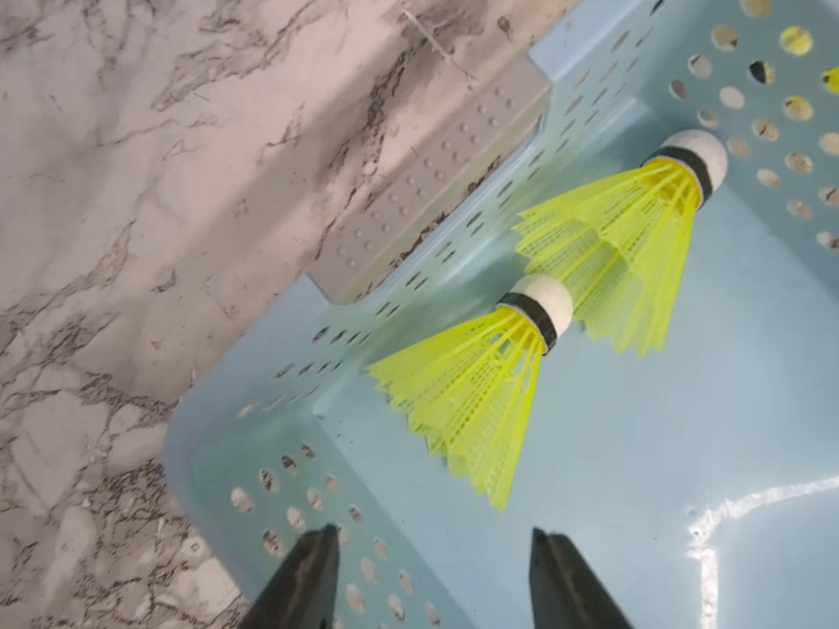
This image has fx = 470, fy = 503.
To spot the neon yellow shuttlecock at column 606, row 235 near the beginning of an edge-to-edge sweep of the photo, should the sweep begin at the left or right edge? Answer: right
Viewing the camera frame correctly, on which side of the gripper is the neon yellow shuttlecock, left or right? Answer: right
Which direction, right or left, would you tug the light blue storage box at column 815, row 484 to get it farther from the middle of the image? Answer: right
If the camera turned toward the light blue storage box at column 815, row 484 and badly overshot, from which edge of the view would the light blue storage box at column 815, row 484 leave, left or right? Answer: left
